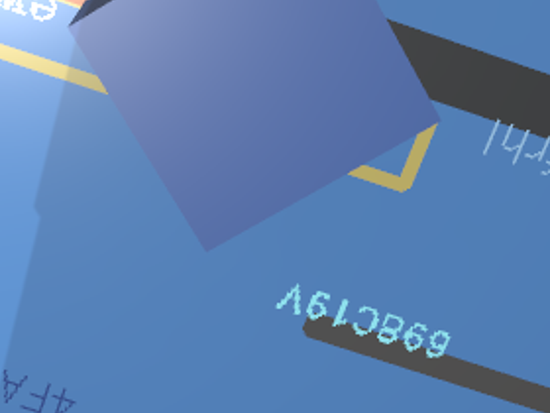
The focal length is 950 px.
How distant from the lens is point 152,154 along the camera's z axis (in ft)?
0.349

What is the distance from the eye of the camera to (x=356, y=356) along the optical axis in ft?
0.496

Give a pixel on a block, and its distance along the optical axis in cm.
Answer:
(254, 63), 10.5 cm

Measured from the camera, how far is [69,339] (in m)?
0.144

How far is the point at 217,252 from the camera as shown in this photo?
143mm

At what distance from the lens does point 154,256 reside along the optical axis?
5.59 inches

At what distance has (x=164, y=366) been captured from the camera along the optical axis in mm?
148
